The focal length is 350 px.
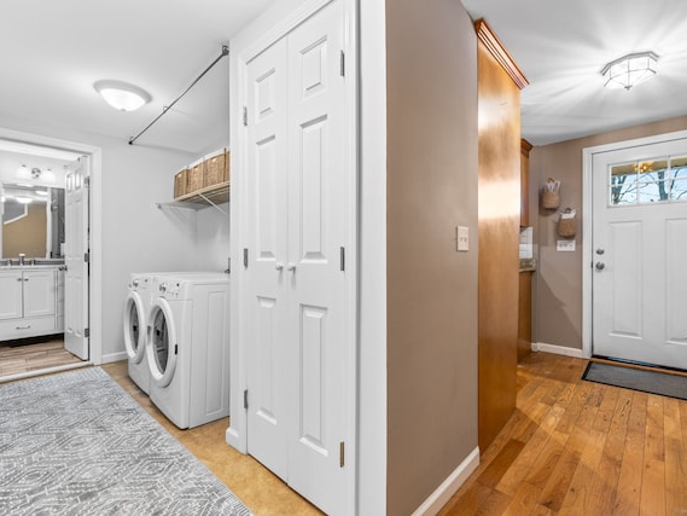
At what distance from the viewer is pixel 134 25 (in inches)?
75.3

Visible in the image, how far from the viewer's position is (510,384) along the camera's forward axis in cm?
228

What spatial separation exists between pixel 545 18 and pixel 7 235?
19.0 feet

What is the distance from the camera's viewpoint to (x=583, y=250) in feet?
11.6

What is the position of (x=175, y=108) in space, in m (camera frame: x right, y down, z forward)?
(-1.37, -1.23, 2.92)

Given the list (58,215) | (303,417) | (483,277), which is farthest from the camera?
(58,215)

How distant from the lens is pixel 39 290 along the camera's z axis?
4.21 metres

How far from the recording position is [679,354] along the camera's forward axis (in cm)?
307

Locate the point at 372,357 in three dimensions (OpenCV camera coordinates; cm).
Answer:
(11, 36, 128)

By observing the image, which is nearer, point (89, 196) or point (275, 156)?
point (275, 156)

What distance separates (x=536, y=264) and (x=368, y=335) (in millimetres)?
3279

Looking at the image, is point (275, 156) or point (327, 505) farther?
point (275, 156)

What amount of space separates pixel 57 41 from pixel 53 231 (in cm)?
346

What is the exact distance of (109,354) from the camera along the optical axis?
3518 millimetres

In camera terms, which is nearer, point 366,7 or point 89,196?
point 366,7

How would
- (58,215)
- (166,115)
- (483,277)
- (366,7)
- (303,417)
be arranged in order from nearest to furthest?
(366,7) < (303,417) < (483,277) < (166,115) < (58,215)

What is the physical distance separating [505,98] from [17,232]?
556cm

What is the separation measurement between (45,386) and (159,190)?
2.05 m

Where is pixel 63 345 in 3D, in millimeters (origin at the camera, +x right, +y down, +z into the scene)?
(-3263, 1015, 4179)

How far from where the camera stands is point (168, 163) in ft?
12.8

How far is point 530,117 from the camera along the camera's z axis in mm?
3072

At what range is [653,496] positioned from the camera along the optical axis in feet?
5.05

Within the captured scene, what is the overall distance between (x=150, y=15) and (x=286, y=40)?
78cm
